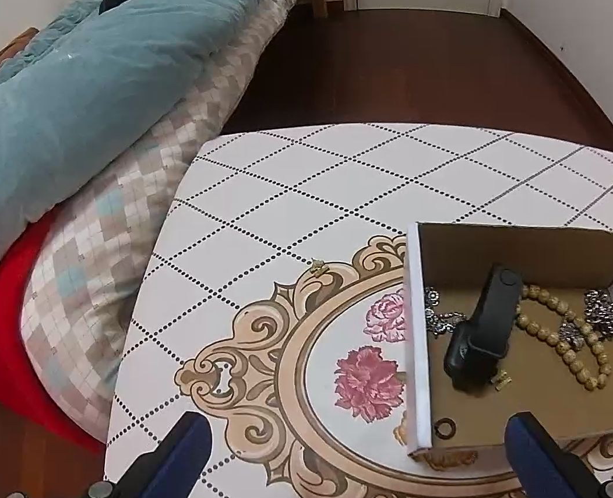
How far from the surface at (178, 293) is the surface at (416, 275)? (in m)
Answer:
0.190 metres.
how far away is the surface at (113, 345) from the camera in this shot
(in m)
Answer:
0.287 metres.
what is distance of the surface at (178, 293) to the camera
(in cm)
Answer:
27.3 centimetres.
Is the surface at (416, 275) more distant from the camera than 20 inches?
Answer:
No.
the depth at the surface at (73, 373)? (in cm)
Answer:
25.3 centimetres.
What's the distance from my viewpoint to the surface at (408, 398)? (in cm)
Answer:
18.1 centimetres.
